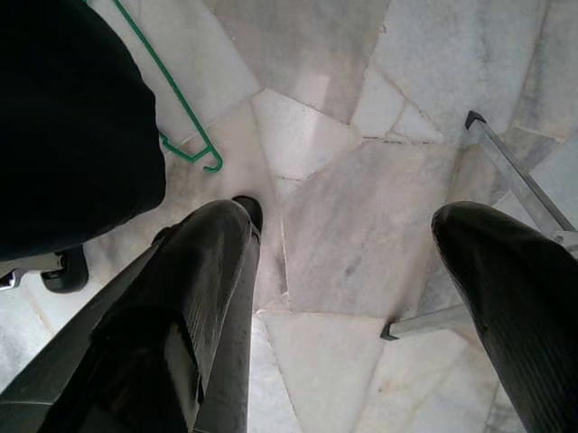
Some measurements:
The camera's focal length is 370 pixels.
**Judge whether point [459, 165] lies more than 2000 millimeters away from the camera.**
No.

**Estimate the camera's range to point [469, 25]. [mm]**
Approx. 617 millimeters.

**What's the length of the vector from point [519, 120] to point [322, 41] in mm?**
Approx. 377 millimeters.

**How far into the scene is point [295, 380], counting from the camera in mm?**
Approx. 680 millimeters.

